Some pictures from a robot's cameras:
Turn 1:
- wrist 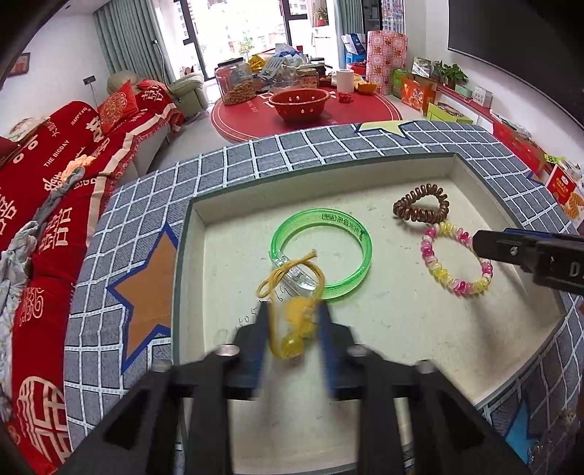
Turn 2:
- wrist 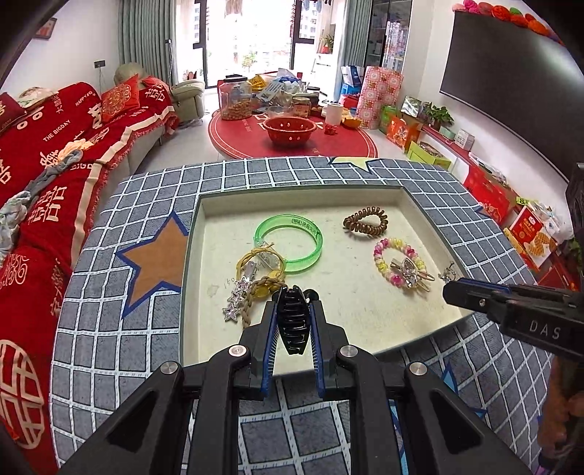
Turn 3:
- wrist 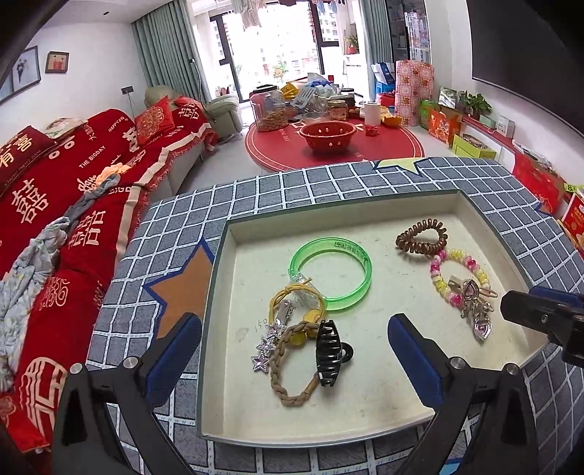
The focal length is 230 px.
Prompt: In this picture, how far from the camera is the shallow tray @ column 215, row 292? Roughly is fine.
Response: Somewhere near 187 mm.

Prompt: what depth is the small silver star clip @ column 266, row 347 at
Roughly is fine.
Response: Approximately 161 mm.

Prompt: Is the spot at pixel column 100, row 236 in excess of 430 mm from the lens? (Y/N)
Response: Y

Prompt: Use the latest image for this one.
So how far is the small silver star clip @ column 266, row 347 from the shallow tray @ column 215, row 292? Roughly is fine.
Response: About 66 mm, straight-line.

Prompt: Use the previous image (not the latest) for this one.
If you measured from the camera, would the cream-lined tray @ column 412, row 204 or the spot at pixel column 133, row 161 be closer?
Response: the cream-lined tray @ column 412, row 204

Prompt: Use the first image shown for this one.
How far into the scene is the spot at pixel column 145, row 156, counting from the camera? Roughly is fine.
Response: It's about 1151 mm away.

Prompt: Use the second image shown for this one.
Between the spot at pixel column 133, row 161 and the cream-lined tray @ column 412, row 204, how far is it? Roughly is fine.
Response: It's about 1522 mm.

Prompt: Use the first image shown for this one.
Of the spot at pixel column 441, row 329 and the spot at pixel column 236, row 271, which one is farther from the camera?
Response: The spot at pixel column 236, row 271, by depth.

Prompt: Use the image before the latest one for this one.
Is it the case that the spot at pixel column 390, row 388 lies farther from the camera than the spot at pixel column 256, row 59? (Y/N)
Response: N

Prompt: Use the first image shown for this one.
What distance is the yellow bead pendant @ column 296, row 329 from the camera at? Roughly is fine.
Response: The camera is 124 mm from the yellow bead pendant @ column 296, row 329.

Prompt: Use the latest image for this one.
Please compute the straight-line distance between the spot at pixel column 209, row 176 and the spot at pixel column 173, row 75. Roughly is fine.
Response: 2053 mm or so.

